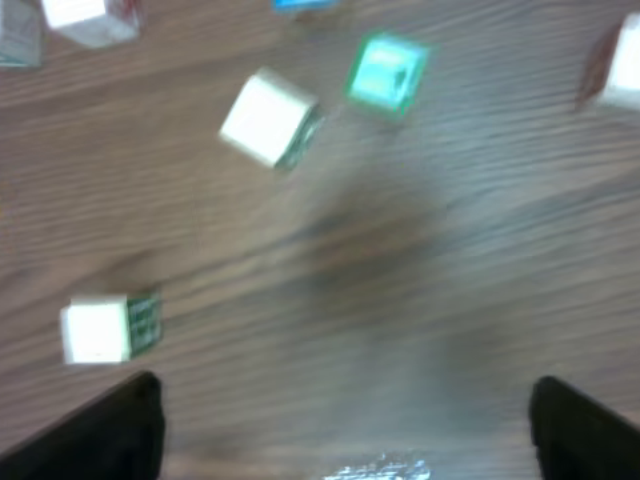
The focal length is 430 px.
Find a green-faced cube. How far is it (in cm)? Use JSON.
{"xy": [111, 324], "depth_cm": 21.0}
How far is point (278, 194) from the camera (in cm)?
22.6
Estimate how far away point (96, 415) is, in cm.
7.1
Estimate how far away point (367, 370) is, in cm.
22.6
